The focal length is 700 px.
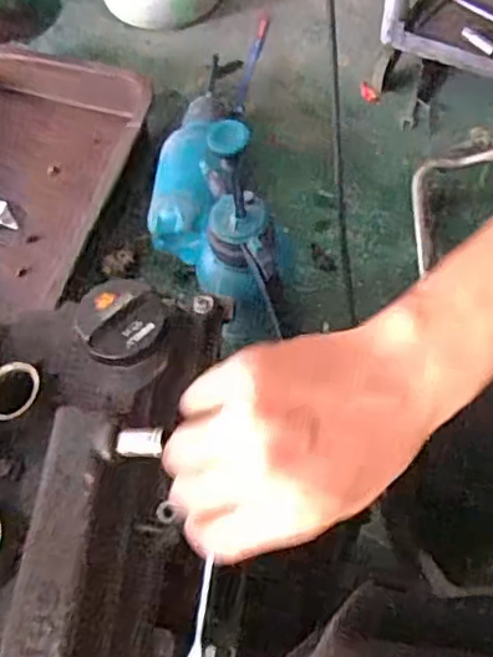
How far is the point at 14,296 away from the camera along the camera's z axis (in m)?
1.141

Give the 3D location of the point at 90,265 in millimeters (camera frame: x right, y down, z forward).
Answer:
(-239, -99, 1098)

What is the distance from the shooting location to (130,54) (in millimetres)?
1348

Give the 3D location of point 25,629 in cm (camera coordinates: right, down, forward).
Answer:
(-10.7, 14.6, 35.5)

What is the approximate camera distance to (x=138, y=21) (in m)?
1.358

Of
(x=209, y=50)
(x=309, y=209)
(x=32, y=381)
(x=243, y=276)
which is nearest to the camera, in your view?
(x=32, y=381)

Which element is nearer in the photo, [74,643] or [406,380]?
[406,380]

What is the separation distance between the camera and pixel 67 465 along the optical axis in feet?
1.275

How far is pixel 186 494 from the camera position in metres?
0.293

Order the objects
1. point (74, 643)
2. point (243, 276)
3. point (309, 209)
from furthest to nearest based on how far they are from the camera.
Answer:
1. point (309, 209)
2. point (243, 276)
3. point (74, 643)

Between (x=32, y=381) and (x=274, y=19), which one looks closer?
(x=32, y=381)

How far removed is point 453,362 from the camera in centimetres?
29.3

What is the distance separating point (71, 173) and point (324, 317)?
0.511m

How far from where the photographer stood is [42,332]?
1.527ft

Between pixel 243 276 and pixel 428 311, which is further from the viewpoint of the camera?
pixel 243 276

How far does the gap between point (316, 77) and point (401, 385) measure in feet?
3.666

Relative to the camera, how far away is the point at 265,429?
0.895ft

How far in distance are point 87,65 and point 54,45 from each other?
169 mm

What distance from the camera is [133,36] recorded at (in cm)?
136.0

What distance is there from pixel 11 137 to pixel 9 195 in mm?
118

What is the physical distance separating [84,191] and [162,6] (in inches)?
16.03

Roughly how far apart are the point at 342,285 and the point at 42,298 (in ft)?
1.564

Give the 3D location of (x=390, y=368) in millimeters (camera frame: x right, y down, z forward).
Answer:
(61, 17, 293)
